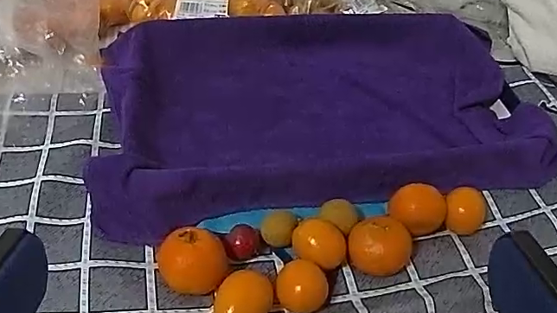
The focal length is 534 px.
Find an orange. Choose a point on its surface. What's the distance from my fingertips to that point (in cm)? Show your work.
Where the fingertips would meet: at (266, 218), depth ≈ 13.1 cm
Orange: at (193, 261), depth ≈ 29.7 cm
Forward = object depth − fingertip depth = 29.7 − 13.1 = 16.6 cm
Right of the fingertips ≈ -4.3 cm
Down from the fingertips ≈ 7.0 cm
Distance = √(forward² + right² + down²) = √(16.6² + (-4.3)² + 7.0²) = 18.5 cm
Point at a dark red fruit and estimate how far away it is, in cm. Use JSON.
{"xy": [243, 241], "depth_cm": 32.9}
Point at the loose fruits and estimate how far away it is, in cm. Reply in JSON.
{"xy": [322, 246], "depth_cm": 32.0}
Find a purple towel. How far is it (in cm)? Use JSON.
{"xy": [322, 105], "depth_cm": 46.2}
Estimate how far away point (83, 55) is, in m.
0.47
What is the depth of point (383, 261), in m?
0.31
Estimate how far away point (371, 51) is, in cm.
53.0
